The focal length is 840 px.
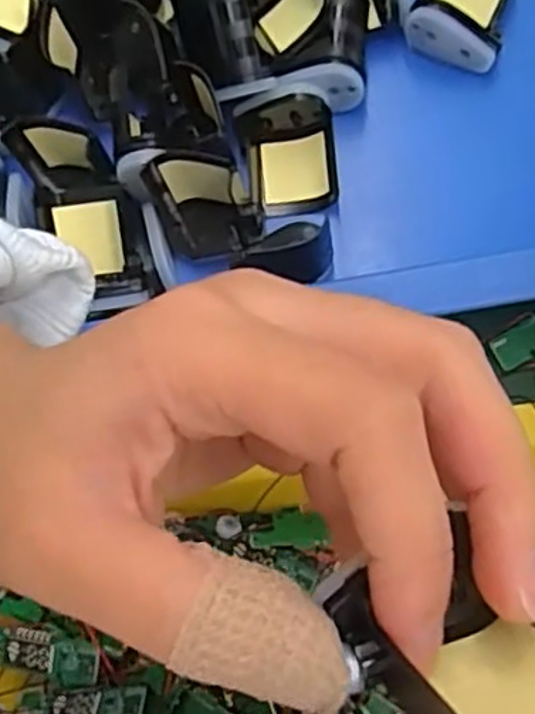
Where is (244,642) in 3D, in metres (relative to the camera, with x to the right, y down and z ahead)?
(-0.003, 0.043, 0.125)

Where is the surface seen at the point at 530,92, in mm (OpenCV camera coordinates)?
(104, -103, 325)

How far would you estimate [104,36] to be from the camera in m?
0.33

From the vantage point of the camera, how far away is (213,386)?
0.13 m

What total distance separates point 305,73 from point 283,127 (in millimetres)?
21

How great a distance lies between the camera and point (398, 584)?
0.12 meters

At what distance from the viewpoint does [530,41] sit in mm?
329

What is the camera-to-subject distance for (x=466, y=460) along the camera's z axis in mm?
132

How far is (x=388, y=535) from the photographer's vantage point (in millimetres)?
122

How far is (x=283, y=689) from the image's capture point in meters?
0.13

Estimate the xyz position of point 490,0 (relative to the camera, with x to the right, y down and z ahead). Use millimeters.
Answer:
(89, -141, 329)

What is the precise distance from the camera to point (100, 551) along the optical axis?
132 millimetres

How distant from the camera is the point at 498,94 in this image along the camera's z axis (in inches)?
12.88

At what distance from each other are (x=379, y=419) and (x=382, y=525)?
1.6 centimetres
